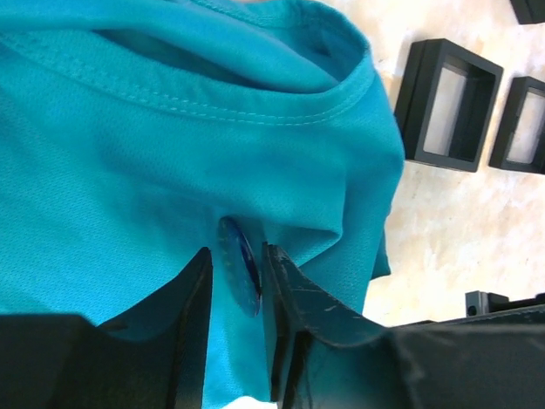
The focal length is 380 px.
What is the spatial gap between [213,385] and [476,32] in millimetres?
273

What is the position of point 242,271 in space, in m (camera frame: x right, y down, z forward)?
(-0.012, 0.027, 0.152)

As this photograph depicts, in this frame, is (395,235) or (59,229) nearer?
(59,229)

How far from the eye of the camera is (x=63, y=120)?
0.386 feet

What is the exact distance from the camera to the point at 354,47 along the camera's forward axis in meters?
0.154

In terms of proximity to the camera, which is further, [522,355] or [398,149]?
[398,149]

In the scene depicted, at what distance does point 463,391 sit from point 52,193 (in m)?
0.134

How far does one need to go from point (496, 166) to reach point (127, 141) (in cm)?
29.1

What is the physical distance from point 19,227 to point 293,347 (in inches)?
4.23

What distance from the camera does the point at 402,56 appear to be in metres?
0.230

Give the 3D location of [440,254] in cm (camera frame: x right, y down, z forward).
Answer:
(13.3, 3.9, 31.0)

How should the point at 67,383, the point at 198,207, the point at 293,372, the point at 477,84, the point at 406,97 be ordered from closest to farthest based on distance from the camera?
1. the point at 67,383
2. the point at 293,372
3. the point at 198,207
4. the point at 406,97
5. the point at 477,84

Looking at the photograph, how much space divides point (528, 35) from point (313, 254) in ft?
0.887

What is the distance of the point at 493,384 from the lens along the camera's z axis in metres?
0.032

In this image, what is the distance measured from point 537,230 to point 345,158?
343 millimetres

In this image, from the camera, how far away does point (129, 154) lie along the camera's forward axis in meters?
0.125

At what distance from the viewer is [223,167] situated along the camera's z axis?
13.3 centimetres

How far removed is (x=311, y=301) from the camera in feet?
0.302

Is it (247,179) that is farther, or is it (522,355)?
(247,179)

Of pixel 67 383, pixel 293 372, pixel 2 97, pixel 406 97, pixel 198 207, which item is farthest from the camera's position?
pixel 406 97

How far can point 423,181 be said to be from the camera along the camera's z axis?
27.3cm

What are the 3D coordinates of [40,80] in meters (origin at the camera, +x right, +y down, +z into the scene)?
(-0.072, -0.039, 0.111)

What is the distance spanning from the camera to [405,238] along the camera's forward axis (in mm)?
278
